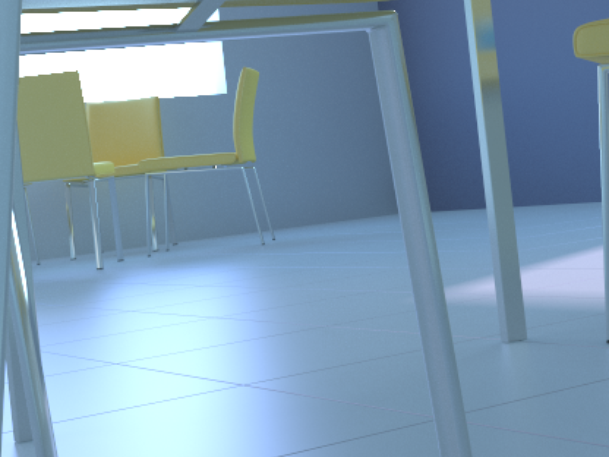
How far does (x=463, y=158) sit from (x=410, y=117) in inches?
227

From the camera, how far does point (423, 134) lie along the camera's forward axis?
6789 millimetres

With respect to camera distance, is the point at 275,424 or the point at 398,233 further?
the point at 398,233

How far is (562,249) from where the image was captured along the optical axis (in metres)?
3.12

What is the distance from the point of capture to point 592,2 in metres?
5.61

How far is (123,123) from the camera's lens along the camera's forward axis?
6.00m

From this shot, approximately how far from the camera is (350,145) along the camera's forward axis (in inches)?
272

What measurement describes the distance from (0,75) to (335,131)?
6586 millimetres

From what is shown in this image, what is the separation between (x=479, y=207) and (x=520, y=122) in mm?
546

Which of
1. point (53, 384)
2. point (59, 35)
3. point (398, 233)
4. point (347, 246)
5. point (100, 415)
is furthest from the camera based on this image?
point (398, 233)

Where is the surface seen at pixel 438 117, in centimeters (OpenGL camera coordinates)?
(69, 57, -666)

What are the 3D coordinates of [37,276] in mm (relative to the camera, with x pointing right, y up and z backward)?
(-933, -164, -4583)

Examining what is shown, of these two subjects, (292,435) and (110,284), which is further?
(110,284)

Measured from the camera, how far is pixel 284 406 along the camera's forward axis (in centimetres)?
136

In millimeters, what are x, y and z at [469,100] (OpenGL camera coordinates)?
(822, 639, -6428)

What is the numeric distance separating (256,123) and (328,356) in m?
4.98

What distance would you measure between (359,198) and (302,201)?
0.35 metres

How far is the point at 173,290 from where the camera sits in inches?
125

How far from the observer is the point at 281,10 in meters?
6.71

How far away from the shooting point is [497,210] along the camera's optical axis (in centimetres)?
163

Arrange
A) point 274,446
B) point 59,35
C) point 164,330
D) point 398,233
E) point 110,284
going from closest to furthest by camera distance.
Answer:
point 59,35 → point 274,446 → point 164,330 → point 110,284 → point 398,233

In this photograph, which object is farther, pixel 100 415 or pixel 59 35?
pixel 100 415

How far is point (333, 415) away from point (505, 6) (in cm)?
507
